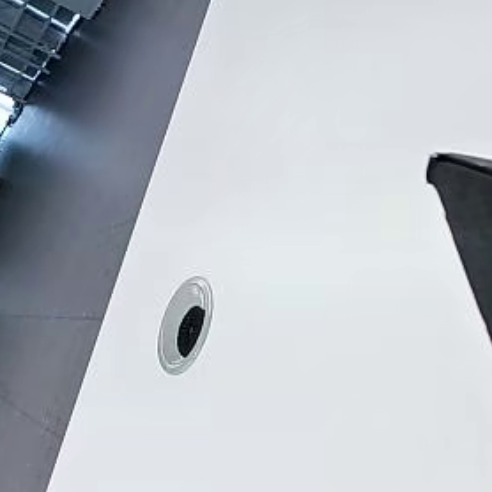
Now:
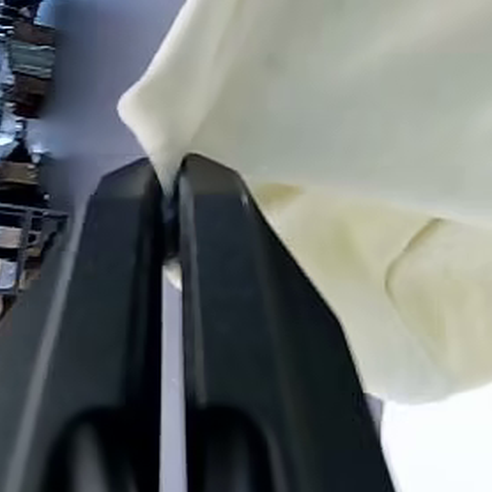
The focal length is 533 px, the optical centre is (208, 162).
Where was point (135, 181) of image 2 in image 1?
on the gripper
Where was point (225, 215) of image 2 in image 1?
on the gripper
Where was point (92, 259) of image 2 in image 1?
on the gripper
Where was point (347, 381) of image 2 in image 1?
on the gripper
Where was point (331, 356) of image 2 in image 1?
on the gripper
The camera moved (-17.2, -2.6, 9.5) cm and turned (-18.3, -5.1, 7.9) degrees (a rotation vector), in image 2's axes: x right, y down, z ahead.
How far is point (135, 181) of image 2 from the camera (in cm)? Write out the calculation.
In image 1: it moves with the camera, so can't triangulate
Estimated depth ≈ 8.0 cm
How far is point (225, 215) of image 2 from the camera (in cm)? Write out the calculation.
In image 1: it moves with the camera, so can't triangulate
Estimated depth ≈ 7.2 cm
